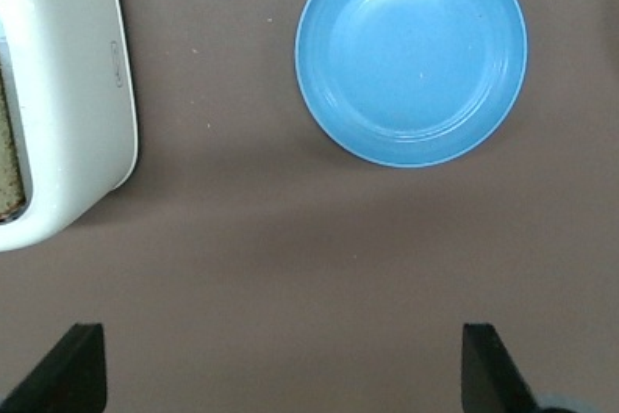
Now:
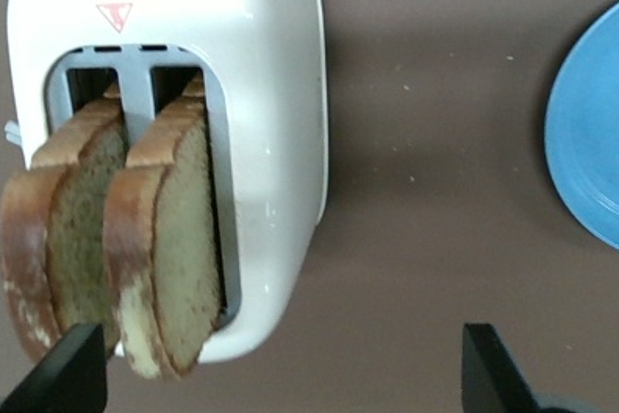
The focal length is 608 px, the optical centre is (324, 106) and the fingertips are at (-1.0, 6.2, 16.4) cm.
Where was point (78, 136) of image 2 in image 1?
out of view
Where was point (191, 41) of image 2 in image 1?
out of view
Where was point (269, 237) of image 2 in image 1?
[52, 138]
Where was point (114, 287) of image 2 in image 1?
out of view
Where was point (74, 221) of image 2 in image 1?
out of view
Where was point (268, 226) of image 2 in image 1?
[49, 129]
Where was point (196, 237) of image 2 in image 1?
out of view
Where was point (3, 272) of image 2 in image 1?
out of view
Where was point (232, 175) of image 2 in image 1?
[15, 89]
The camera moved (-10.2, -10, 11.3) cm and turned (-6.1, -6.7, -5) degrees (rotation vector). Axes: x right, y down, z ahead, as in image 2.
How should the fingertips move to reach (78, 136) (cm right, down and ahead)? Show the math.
In image 1: out of view, so can't triangulate
Estimated depth ≈ 26.0 cm
Right of the camera = (x - centre x) · depth / focal length = (78 - 324) · 26.0 / 608 = -10.5 cm
Down from the camera = (y - centre y) · depth / focal length = (136 - 106) · 26.0 / 608 = 1.3 cm
Offset = (right, down, depth) - fingertips = (-10.5, 1.3, 26.0) - (-1.0, 6.2, 16.4) = (-9.5, -4.9, 9.6) cm
Between the fingers? no
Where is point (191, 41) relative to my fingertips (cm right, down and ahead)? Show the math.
In image 1: out of view, so can't triangulate
Estimated depth ≈ 26.8 cm
Right of the camera = (x - centre x) · depth / focal length = (191 - 324) · 26.8 / 608 = -5.9 cm
Down from the camera = (y - centre y) · depth / focal length = (41 - 106) · 26.8 / 608 = -2.9 cm
Offset = (right, down, depth) - fingertips = (-5.9, -2.9, 26.8) - (-1.0, 6.2, 16.4) = (-4.9, -9.1, 10.4) cm
Between the fingers? no
